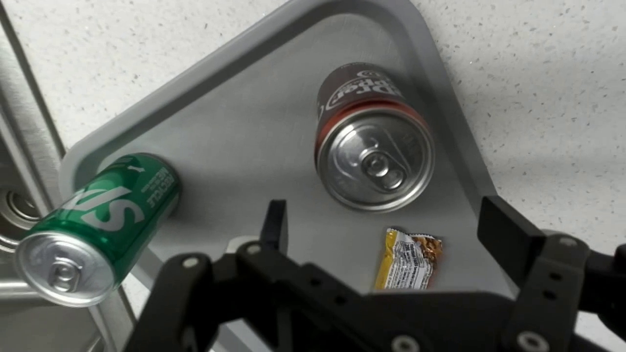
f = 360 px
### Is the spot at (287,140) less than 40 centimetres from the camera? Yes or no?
Yes.

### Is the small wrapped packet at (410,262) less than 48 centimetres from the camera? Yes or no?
Yes.

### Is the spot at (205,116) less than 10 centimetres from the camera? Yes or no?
No.

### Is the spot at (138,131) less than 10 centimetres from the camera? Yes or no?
No.

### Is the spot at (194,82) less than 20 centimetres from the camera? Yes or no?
No.

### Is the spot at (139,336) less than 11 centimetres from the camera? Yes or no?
Yes.

